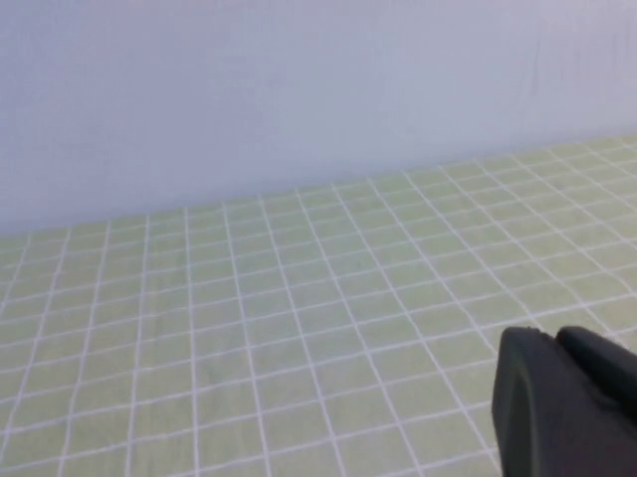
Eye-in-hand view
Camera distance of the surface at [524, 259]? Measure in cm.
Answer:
~58.6 centimeters
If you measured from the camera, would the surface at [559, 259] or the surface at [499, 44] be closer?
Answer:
The surface at [559, 259]
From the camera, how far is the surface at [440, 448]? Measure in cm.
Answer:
~40.7 centimeters
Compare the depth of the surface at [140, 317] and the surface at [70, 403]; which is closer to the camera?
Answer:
The surface at [70, 403]
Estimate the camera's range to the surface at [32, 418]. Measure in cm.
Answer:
~47.8 centimeters
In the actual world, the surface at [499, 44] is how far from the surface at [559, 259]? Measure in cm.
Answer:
~32.4 centimeters
